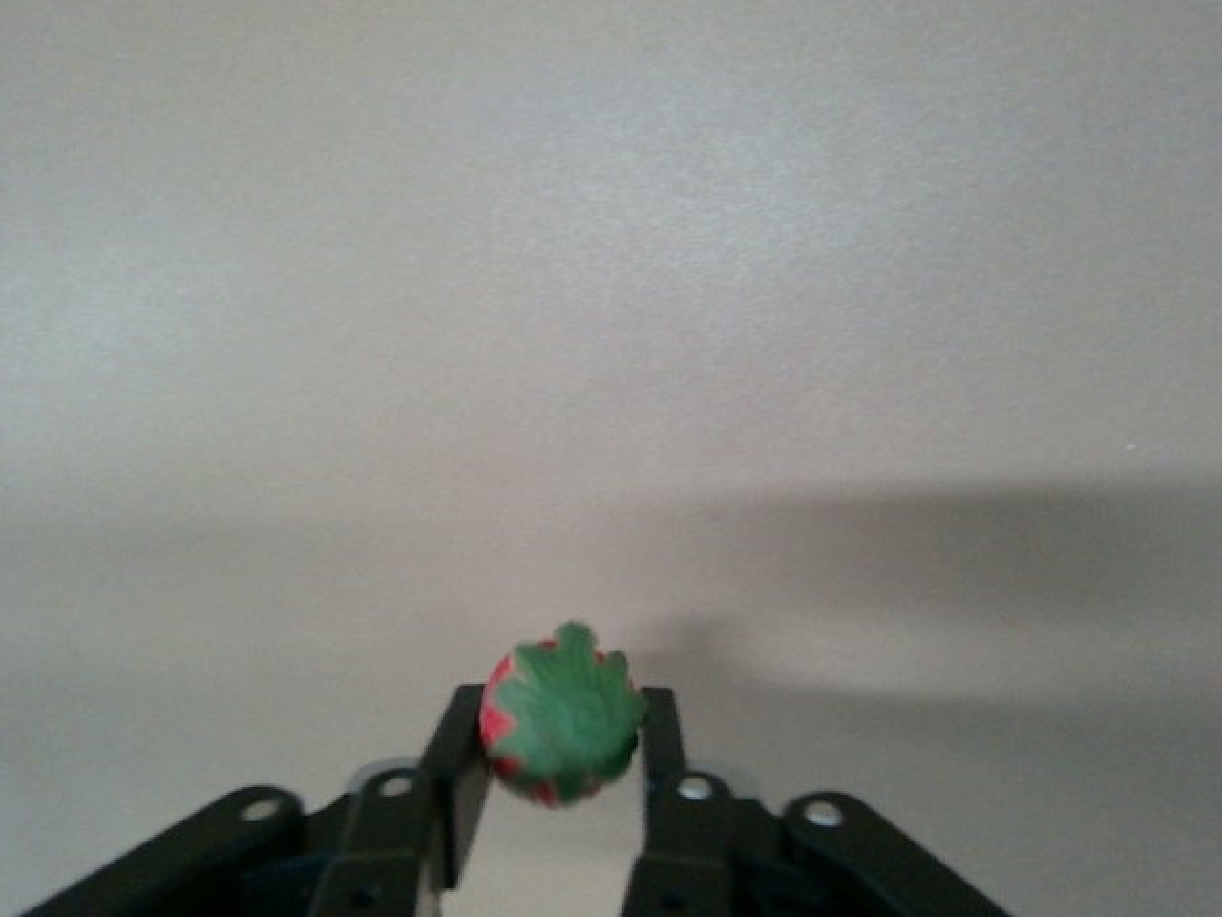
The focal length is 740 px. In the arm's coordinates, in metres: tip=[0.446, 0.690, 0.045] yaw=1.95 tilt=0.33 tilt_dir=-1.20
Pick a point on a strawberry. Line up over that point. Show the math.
Strawberry: pixel (564, 719)
Going straight down, the gripper lands at: (567, 730)
Error right in the picture ~ 0.009 m
Error up in the picture ~ 0.016 m
Picture right, in the arm's axes = (cos(yaw), sin(yaw)) = (cos(1.95), sin(1.95)) = (-0.370, 0.929)
Picture up, in the arm's axes = (-sin(yaw), cos(yaw)) = (-0.929, -0.370)
Move = error right * picture right + error up * picture up = 0.009 * (-0.370, 0.929) + 0.016 * (-0.929, -0.370) = (-0.018, 0.002) m
Target = tip + move = (0.446, 0.690) + (-0.018, 0.002) = (0.428, 0.692) m
Distance to move = sqrt((-0.018)**2 + 0.002**2) = 0.018 m
Already lined up (within 0.02 m)? 0.018 < 0.02, so yes
